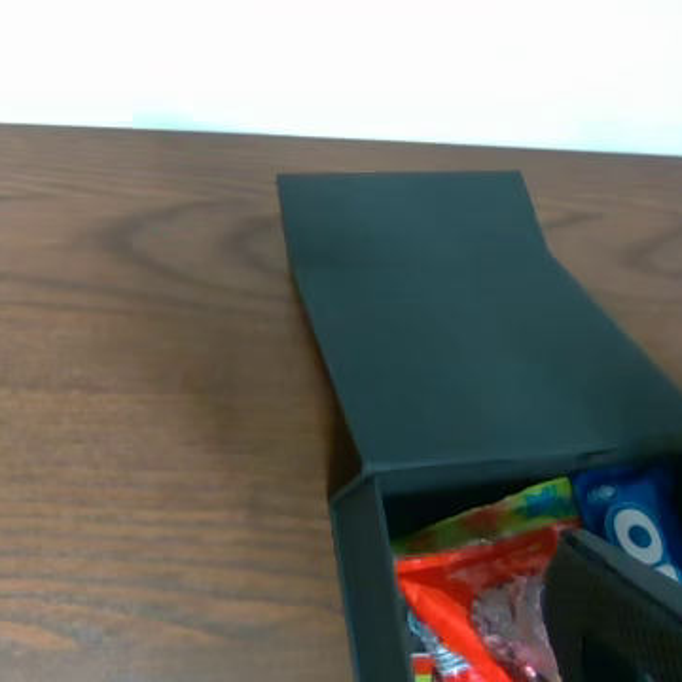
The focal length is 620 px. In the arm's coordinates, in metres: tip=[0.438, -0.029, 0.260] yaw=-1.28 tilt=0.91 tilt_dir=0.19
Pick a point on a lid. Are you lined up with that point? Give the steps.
Lid: at (487, 370)
Spot straight below the gripper: (189, 614)
Offset right in the picture: about 0.163 m
Offset up in the picture: about 0.130 m
Picture right, in the arm's axes = (cos(yaw), sin(yaw)) = (cos(-1.28), sin(-1.28)) = (0.287, -0.958)
Picture up, in the arm's axes = (-sin(yaw), cos(yaw)) = (0.958, 0.287)
Move = offset right * picture right + offset up * picture up = 0.163 * (0.287, -0.958) + 0.130 * (0.958, 0.287) = (0.171, -0.119) m
Goal = tip + move = (0.438, -0.029) + (0.171, -0.119) = (0.609, -0.148) m
Distance to move = sqrt(0.171^2 + (-0.119)^2) = 0.208 m
Lined up (within 0.02 m)? 0.208 >= 0.02, so no
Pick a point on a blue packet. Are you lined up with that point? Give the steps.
Blue packet: at (622, 493)
Spot straight below the gripper: (189, 614)
Offset right in the picture: about 0.237 m
Offset up in the picture: about 0.064 m
Picture right, in the arm's axes = (cos(yaw), sin(yaw)) = (cos(-1.28), sin(-1.28)) = (0.287, -0.958)
Picture up, in the arm's axes = (-sin(yaw), cos(yaw)) = (0.958, 0.287)
Move = offset right * picture right + offset up * picture up = 0.237 * (0.287, -0.958) + 0.064 * (0.958, 0.287) = (0.129, -0.209) m
Goal = tip + move = (0.438, -0.029) + (0.129, -0.209) = (0.567, -0.238) m
Distance to move = sqrt(0.129^2 + (-0.209)^2) = 0.246 m
Lined up (within 0.02 m)? 0.246 >= 0.02, so no
